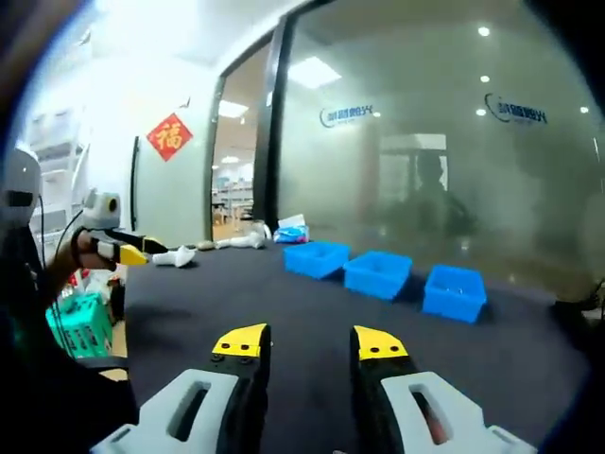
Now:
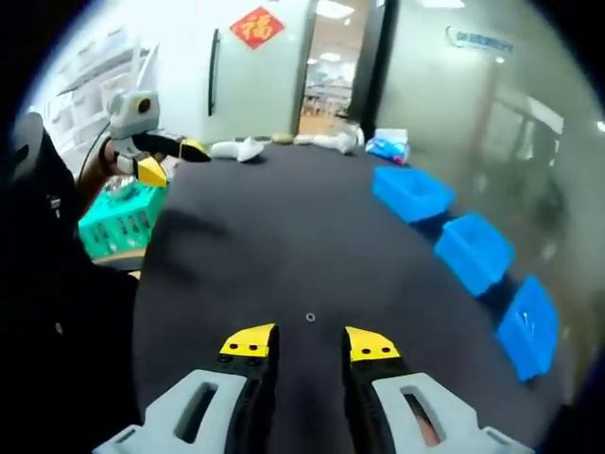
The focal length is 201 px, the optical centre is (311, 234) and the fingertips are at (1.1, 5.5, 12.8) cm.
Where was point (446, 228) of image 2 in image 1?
[346, 266]
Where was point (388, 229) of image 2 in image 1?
[306, 288]
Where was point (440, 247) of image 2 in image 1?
[349, 282]
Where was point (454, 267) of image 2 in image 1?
[366, 290]
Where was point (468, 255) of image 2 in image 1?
[375, 277]
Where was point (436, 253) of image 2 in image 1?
[348, 288]
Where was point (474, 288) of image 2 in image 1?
[387, 295]
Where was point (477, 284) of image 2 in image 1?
[390, 292]
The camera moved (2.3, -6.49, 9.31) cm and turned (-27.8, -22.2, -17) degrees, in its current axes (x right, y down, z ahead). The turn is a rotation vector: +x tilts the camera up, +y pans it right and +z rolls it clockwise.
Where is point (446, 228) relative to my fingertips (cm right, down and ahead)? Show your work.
Same point in image 1: (346, 266)
Lens distortion: too large to triangulate
Depth ≈ 24.6 cm
Right of the camera ≈ 19.8 cm
Down from the camera ≈ -0.8 cm
From the fingertips = (right, down, depth) − fingertips = (19.8, -0.8, 24.6) − (1.1, 5.5, 12.8) = (18.7, -6.3, 11.8) cm
Would closing now pinch that exact spot? no
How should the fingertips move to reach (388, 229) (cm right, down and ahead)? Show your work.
Same point in image 1: (306, 288)
Lens distortion: too large to triangulate
Depth ≈ 30.4 cm
Right of the camera ≈ 12.4 cm
Down from the camera ≈ -0.7 cm
From the fingertips = (right, down, depth) − fingertips = (12.4, -0.7, 30.4) − (1.1, 5.5, 12.8) = (11.3, -6.2, 17.6) cm
Would closing now pinch that exact spot? no
